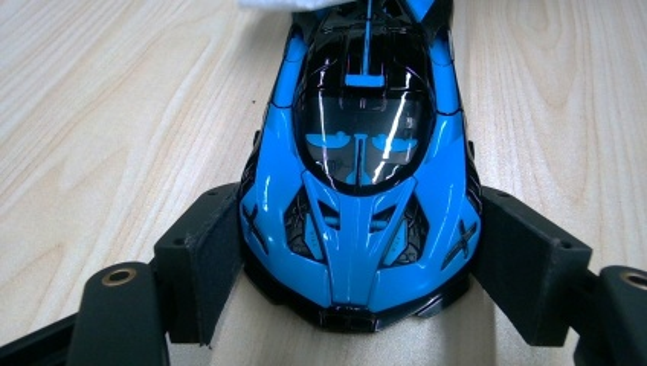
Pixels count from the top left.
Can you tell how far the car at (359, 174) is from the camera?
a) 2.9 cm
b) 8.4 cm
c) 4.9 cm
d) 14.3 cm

b

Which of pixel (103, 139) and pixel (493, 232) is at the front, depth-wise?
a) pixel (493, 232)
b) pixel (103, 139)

a

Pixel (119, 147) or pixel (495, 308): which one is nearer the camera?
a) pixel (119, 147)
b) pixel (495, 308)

b

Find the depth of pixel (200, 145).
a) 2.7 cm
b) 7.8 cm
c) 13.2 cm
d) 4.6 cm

c

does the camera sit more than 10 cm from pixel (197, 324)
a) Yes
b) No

b

